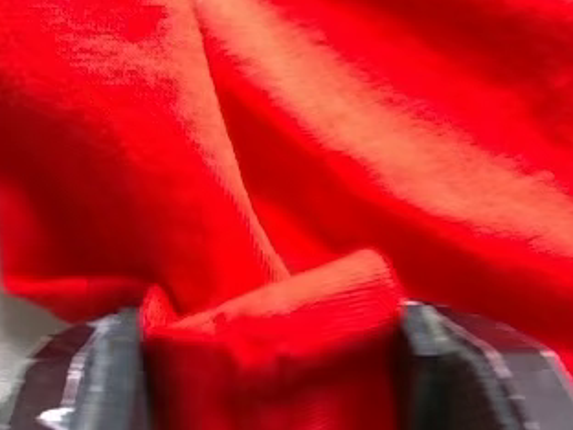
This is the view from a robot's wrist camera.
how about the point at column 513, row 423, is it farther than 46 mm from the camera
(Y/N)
Y
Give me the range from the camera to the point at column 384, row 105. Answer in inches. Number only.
4.0
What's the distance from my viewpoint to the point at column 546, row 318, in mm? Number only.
100
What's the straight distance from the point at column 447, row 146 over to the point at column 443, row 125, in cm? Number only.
0.3
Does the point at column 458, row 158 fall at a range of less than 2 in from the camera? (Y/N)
N
